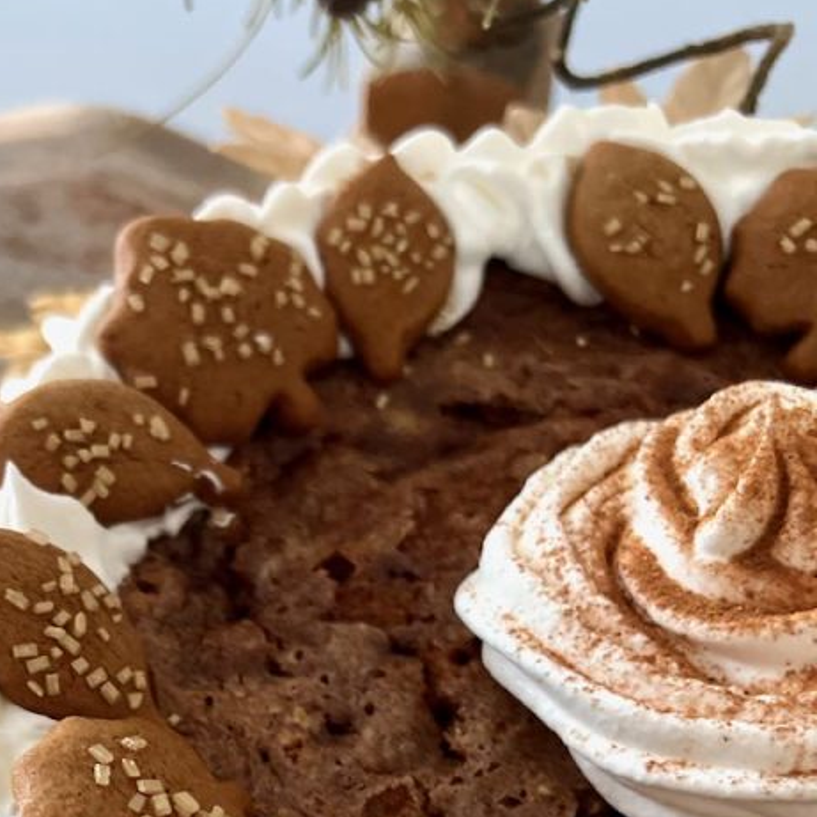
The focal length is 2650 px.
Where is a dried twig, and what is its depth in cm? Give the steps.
Pixel: (669, 55)
Edges: (529, 20), (775, 61)
Size in pixels = √((775 - 529)² + (61 - 20)²) = 249 px
Real size ≈ 5.6 cm
Distance from the camera = focal length · real size / size in pixels = 2650 · 5.6 / 249 = 59.6 cm
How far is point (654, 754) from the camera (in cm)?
46.1
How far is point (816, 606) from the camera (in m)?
0.472
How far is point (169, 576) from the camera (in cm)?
51.2
